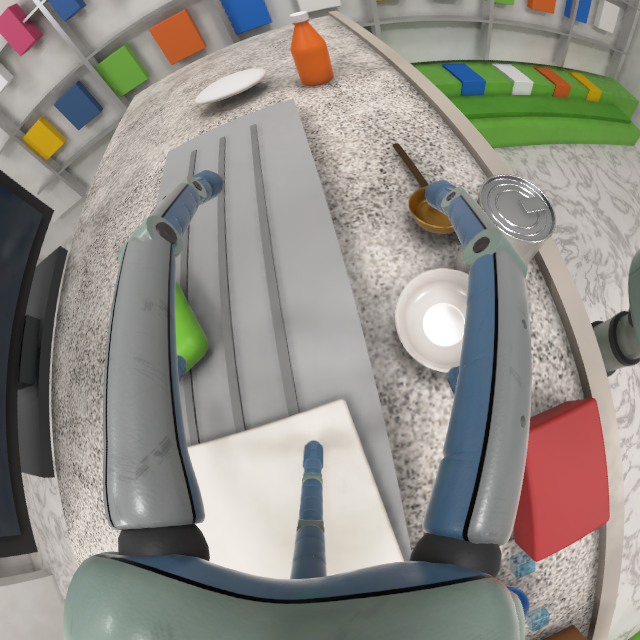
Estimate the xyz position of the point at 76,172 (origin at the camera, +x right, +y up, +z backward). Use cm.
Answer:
(-183.8, 111.3, -149.6)

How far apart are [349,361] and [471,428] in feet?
0.71

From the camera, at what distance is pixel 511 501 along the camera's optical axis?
0.03 m

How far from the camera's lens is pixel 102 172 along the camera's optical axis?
568mm

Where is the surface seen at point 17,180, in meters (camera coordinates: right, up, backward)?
(-2.370, 1.093, -1.242)

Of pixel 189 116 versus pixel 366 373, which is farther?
pixel 189 116

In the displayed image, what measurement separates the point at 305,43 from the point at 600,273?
1698 millimetres

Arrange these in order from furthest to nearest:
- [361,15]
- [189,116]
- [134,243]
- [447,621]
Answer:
1. [361,15]
2. [189,116]
3. [134,243]
4. [447,621]

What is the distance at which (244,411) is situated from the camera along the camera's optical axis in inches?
10.33

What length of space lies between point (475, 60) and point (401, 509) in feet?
8.32

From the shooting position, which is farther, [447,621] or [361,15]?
[361,15]

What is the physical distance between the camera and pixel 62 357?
1.300 feet

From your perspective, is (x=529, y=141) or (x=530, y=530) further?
(x=529, y=141)

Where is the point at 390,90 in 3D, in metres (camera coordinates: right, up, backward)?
(0.128, 0.416, -0.413)

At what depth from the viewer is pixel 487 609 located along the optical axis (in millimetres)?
16

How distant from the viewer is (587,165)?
124.5 centimetres

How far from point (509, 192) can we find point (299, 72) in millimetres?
491

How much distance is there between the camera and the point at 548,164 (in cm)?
131.1

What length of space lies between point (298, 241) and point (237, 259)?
7.2 cm

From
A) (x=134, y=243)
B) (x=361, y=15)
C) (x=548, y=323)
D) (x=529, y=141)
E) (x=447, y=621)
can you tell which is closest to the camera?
(x=447, y=621)

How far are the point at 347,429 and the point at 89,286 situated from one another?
0.51 m

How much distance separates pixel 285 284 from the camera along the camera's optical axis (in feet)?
0.96

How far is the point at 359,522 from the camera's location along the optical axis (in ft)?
0.66
